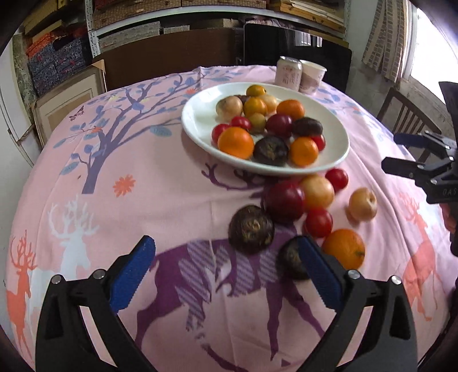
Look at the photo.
**If the arm is centered on the dark passion fruit near (250, 229) and needs to be centered on the yellow fruit near (362, 203), does it move left or right in the camera view?**
right

**Looking at a see-through print of this image from the printed side, is the yellow fruit near (362, 203) to the left or right of the dark passion fruit near (250, 229)?**
right

